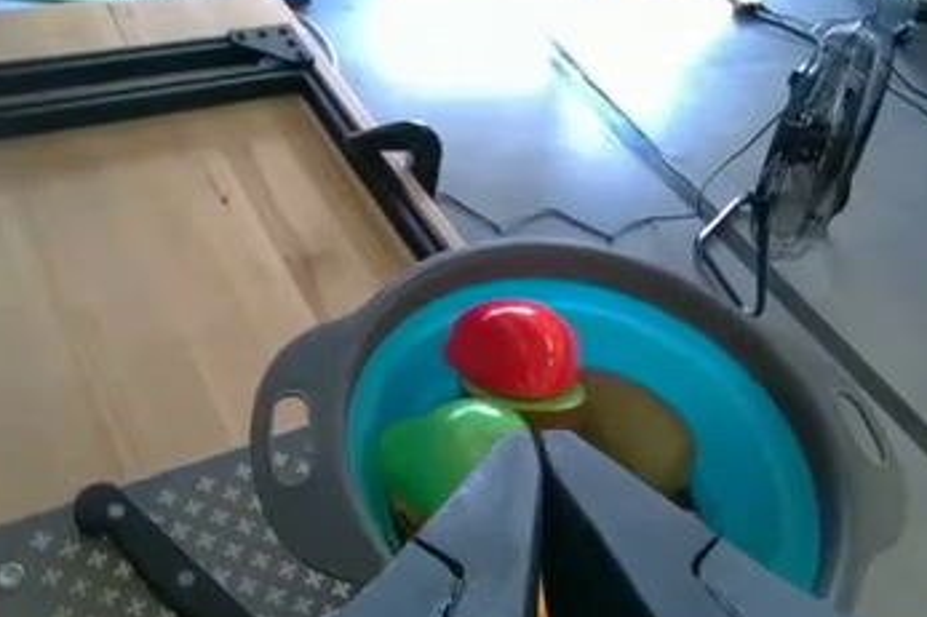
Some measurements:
[request] Do you know how wide the red fruit is?
(A) 3.3 centimeters
(B) 5.4 centimeters
(C) 8.6 centimeters
(D) 13.9 centimeters
[reply] (B) 5.4 centimeters
[request] How far from the camera would you say the black-handled knife is?
(A) 57.2 centimeters
(B) 31.7 centimeters
[reply] (B) 31.7 centimeters
